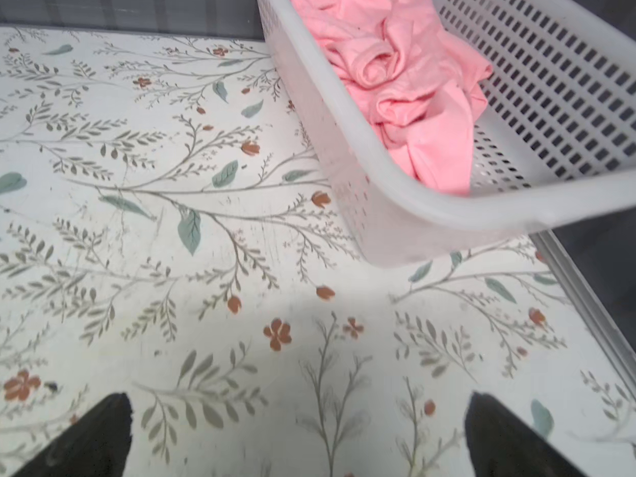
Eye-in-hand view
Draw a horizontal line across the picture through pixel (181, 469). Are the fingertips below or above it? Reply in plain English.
In the picture, the fingertips are above pixel (181, 469).
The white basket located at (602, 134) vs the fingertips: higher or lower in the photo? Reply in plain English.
In the photo, the white basket located at (602, 134) appears higher than the fingertips.
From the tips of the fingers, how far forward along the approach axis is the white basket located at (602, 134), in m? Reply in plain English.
Along the tool axis, the white basket located at (602, 134) sits beyond the tool tip by 0.201 meters.
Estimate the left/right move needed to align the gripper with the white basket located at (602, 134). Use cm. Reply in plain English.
The lateral move that lines the hand up with the white basket located at (602, 134) is 23.7 centimeters right.
